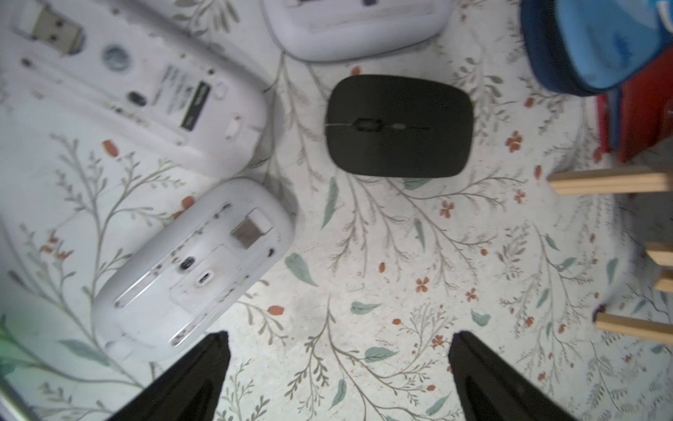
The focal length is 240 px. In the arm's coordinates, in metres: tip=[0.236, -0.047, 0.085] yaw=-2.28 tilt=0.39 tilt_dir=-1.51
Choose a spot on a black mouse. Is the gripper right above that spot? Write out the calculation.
Black mouse: pixel (398, 125)
Where the gripper would land: (305, 263)
Offset right in the picture ≈ 0.056 m
Offset up in the picture ≈ 0.086 m
Picture right, in the arm's axes = (cos(yaw), sin(yaw)) = (cos(-2.28), sin(-2.28)) = (-0.651, -0.759)
Picture up, in the arm's axes = (-sin(yaw), cos(yaw)) = (0.759, -0.651)
Move = offset right · picture right + offset up · picture up = 0.056 · (-0.651, -0.759) + 0.086 · (0.759, -0.651) = (0.029, -0.098) m
Goal = tip + move = (0.236, -0.047) + (0.029, -0.098) = (0.265, -0.145) m
Distance to move = √(0.029² + (-0.098)²) = 0.102 m
Lined up (within 0.02 m)? 0.102 ≥ 0.02, so no
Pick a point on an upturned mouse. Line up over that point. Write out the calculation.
Upturned mouse: pixel (193, 270)
Where the gripper would land: (305, 263)
Offset right in the picture ≈ -0.064 m
Offset up in the picture ≈ 0.015 m (as if seen from straight overhead; perspective puts the point's pixel below the landing spot)
Picture right, in the arm's axes = (cos(yaw), sin(yaw)) = (cos(-2.28), sin(-2.28)) = (-0.651, -0.759)
Picture up, in the arm's axes = (-sin(yaw), cos(yaw)) = (0.759, -0.651)
Move = offset right · picture right + offset up · picture up = -0.064 · (-0.651, -0.759) + 0.015 · (0.759, -0.651) = (0.053, 0.039) m
Goal = tip + move = (0.236, -0.047) + (0.053, 0.039) = (0.289, -0.008) m
Distance to move = √(0.053² + 0.039²) = 0.066 m
Lined up already (within 0.02 m)? 0.066 ≥ 0.02, so no
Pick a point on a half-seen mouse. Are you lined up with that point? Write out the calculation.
Half-seen mouse: pixel (353, 28)
Where the gripper would land: (305, 263)
Offset right in the picture ≈ 0.027 m
Offset up in the picture ≈ 0.133 m
Picture right, in the arm's axes = (cos(yaw), sin(yaw)) = (cos(-2.28), sin(-2.28)) = (-0.651, -0.759)
Picture up, in the arm's axes = (-sin(yaw), cos(yaw)) = (0.759, -0.651)
Move = offset right · picture right + offset up · picture up = 0.027 · (-0.651, -0.759) + 0.133 · (0.759, -0.651) = (0.083, -0.107) m
Goal = tip + move = (0.236, -0.047) + (0.083, -0.107) = (0.319, -0.154) m
Distance to move = √(0.083² + (-0.107)²) = 0.135 m
Lined up (within 0.02 m)? 0.135 ≥ 0.02, so no
